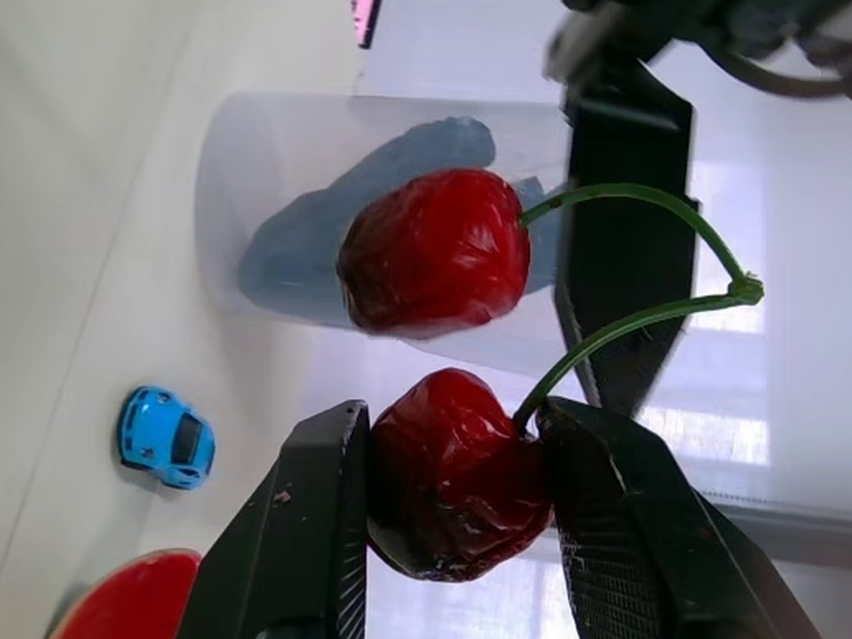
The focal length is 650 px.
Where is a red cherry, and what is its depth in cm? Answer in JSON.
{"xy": [435, 255], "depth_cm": 9.4}
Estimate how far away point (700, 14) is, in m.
0.124
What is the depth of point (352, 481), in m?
0.082
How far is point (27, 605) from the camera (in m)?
0.279
